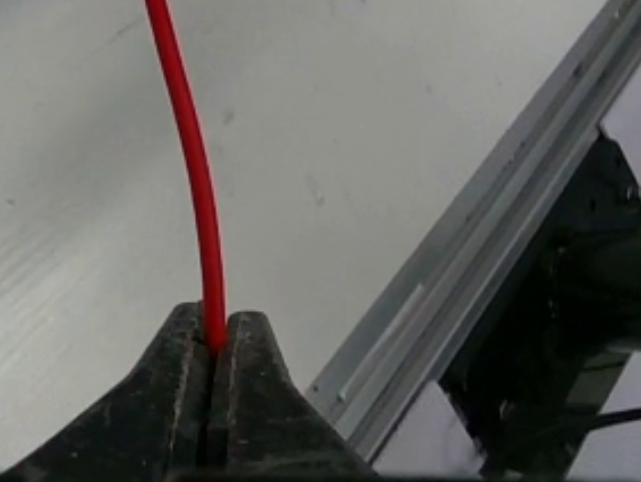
(1) So how far away from us is point (x=155, y=92) in this picture?
Options: 0.20 metres | 0.54 metres | 0.32 metres
Solution: 0.32 metres
(2) Of point (x=51, y=89) and point (x=576, y=474), is the latter farther from the camera?
Options: Yes | No
Solution: Yes
(3) For this image, determine the depth of point (x=498, y=255).
Options: 0.46 metres | 1.55 metres | 0.25 metres | 0.84 metres
Solution: 0.46 metres
(4) Measure the straight-line distance from point (x=51, y=89) to point (x=623, y=458).
Options: 0.40 metres | 0.15 metres | 0.25 metres | 0.10 metres
Solution: 0.40 metres
(5) How far into the scene is point (x=623, y=458), counting from the camera?
Options: 0.53 metres | 0.27 metres
Solution: 0.53 metres
(6) Please tell me the depth of point (x=637, y=464) as seen from the camera.
Options: 0.26 metres | 0.54 metres | 1.14 metres
Solution: 0.54 metres
